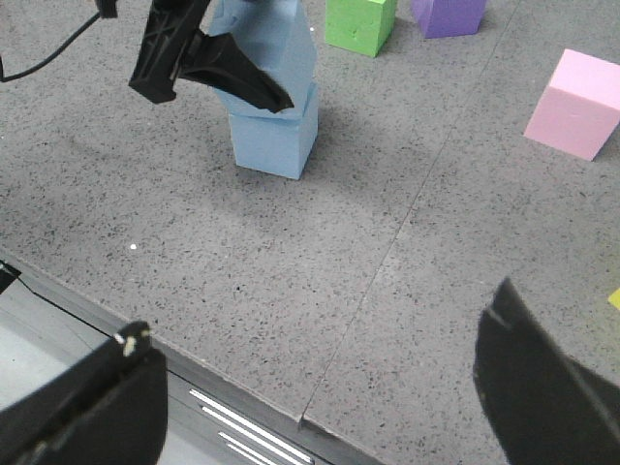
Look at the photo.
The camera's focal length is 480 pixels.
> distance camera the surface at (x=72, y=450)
The camera is 3.0 inches from the surface at (x=72, y=450).
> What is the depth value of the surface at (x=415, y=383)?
Estimated at 12.5 inches.
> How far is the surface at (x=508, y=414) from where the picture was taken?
I'd say 3.9 inches.
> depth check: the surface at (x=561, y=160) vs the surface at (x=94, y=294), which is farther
My answer is the surface at (x=561, y=160).
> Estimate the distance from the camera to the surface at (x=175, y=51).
Somewhere near 10.9 inches.
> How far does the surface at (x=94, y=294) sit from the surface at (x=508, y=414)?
~12.6 inches
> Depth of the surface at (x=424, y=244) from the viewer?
About 15.0 inches from the camera.
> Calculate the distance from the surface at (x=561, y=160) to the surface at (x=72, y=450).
~17.9 inches
